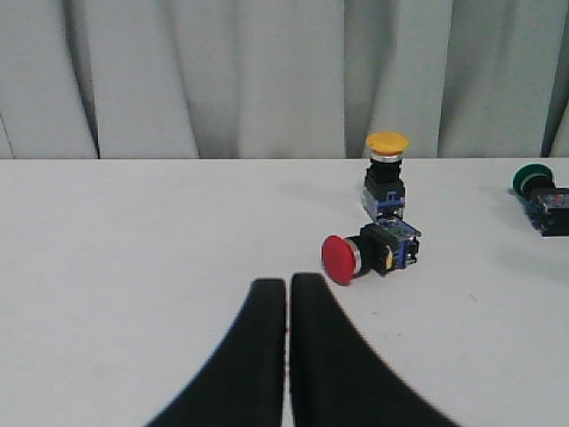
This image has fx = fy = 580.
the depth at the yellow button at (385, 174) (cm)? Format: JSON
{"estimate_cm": 52.8}
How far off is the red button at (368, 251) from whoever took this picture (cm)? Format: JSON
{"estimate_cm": 46.1}
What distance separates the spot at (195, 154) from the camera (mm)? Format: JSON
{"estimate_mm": 679}
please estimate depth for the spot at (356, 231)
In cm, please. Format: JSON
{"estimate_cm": 53.5}
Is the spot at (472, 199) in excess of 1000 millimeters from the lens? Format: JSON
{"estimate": false}
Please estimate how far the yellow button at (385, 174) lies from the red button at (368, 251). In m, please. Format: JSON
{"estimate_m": 0.097}
